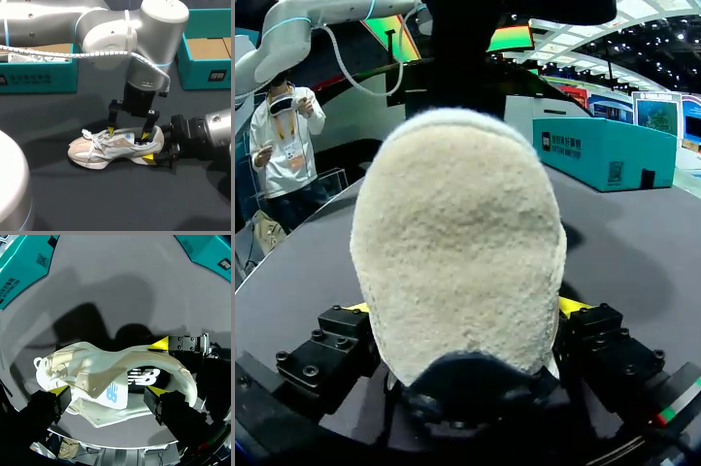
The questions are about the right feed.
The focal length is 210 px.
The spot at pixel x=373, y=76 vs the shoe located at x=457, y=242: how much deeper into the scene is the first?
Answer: The spot at pixel x=373, y=76 is 71.7 inches farther back.
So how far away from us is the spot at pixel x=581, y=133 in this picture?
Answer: 13.5 inches, roughly.
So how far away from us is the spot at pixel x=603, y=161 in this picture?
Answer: It's 11.8 inches away.
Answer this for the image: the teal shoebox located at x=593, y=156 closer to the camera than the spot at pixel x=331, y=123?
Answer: yes
